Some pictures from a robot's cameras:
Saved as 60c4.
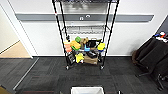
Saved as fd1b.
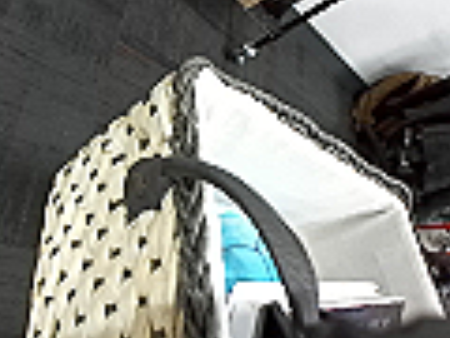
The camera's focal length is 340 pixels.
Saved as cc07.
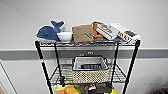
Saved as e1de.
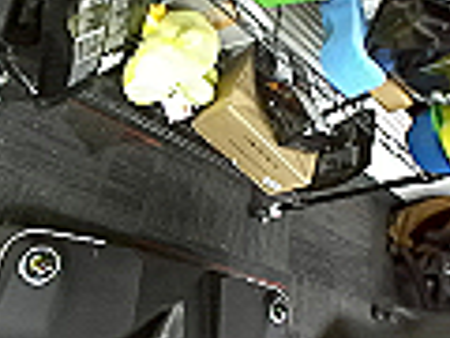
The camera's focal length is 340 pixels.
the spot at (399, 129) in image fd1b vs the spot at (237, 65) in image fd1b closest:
the spot at (237, 65) in image fd1b
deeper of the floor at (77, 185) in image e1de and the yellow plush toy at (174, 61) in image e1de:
the floor
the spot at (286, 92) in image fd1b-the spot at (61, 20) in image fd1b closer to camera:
the spot at (61, 20) in image fd1b
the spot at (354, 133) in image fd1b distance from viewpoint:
2.0 meters
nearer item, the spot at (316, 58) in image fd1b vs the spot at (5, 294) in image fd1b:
the spot at (5, 294) in image fd1b
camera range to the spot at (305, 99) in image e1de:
0.9 meters
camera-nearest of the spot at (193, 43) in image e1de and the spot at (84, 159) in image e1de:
the spot at (193, 43) in image e1de
